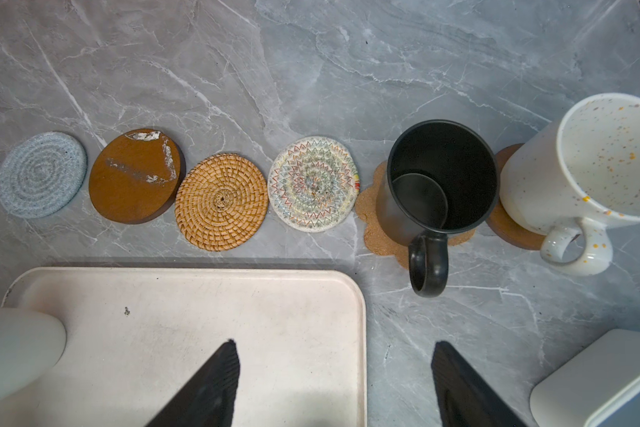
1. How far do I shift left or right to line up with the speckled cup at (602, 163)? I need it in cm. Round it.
24 centimetres to the right
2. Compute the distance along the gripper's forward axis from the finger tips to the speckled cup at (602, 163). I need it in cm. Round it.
Approx. 16 centimetres
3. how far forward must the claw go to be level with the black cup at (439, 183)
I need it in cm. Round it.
Approx. 19 centimetres
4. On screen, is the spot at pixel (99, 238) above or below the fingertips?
Above
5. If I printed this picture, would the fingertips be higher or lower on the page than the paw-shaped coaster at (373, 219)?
Lower
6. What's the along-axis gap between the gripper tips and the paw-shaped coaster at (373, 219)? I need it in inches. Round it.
Approx. 7 inches
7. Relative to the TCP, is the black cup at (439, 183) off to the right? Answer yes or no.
Yes
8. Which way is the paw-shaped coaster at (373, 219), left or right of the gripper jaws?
Right
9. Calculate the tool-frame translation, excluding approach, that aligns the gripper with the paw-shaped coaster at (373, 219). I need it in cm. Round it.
4 centimetres to the right; 5 centimetres down
